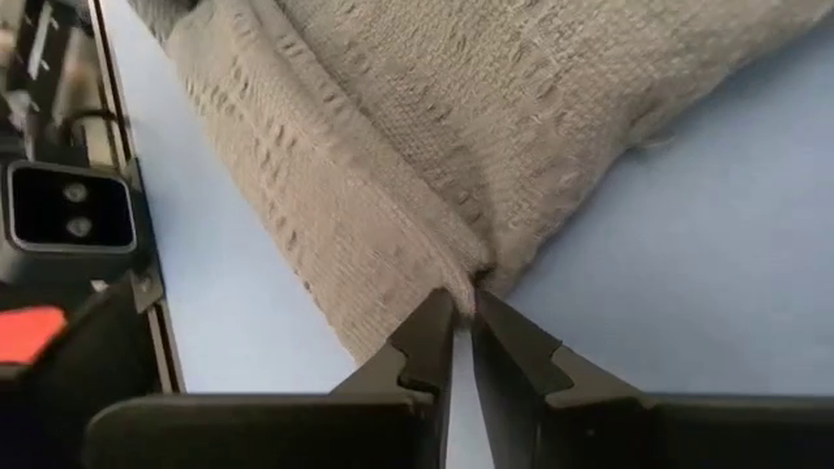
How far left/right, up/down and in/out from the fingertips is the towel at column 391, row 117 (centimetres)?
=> 1.9 cm to the left / 4.4 cm up / 4.7 cm forward
